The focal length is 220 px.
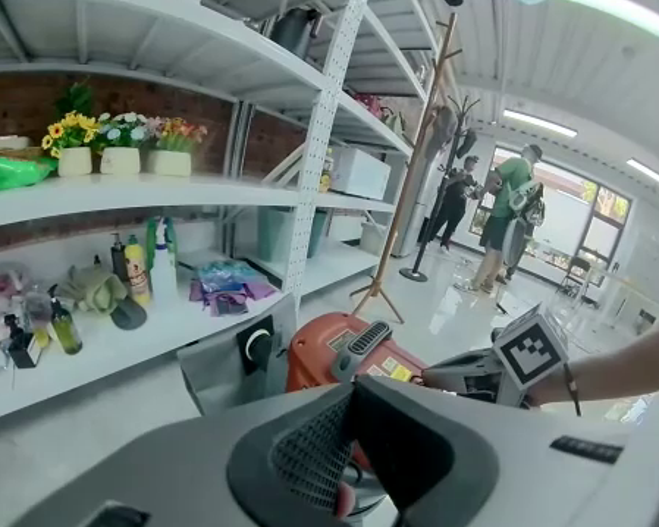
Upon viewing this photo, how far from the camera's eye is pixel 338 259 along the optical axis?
1526 mm

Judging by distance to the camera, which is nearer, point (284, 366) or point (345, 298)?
point (284, 366)

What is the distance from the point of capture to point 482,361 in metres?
0.237

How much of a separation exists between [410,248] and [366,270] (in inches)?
41.88

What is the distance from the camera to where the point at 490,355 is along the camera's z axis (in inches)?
9.35

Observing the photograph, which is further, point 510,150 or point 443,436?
point 510,150

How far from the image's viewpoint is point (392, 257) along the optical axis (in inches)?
98.02

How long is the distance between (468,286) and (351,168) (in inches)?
71.12

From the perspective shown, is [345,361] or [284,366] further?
[284,366]

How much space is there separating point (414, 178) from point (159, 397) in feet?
8.423

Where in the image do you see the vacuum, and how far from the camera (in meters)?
(329, 339), 0.343 meters

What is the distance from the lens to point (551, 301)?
2.371 m

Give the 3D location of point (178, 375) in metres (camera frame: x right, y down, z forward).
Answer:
(-0.534, 0.377, 0.650)

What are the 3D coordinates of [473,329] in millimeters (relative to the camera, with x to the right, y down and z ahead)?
(982, 451, 1297)

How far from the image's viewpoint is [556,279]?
3516 mm

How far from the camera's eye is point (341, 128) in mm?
1315

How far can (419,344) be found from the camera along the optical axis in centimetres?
106.3

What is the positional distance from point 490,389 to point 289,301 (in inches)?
16.30
